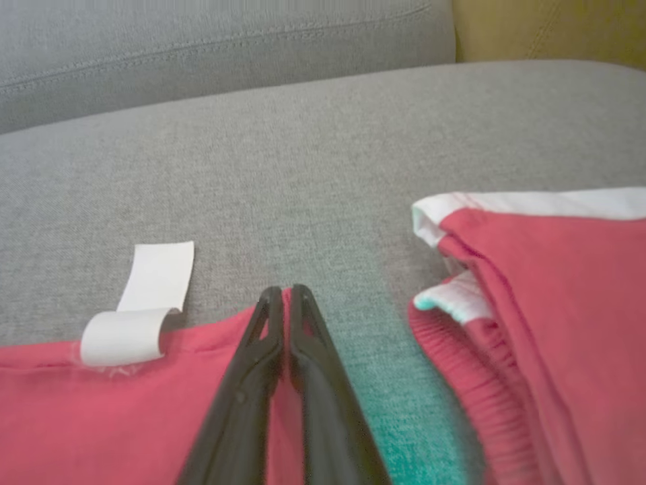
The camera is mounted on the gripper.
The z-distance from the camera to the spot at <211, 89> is 31 cm.
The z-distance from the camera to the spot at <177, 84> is 30 cm.
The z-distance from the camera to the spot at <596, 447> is 7 cm.
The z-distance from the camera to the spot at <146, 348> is 10 cm.
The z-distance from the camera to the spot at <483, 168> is 17 cm.
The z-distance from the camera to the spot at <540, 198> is 12 cm.
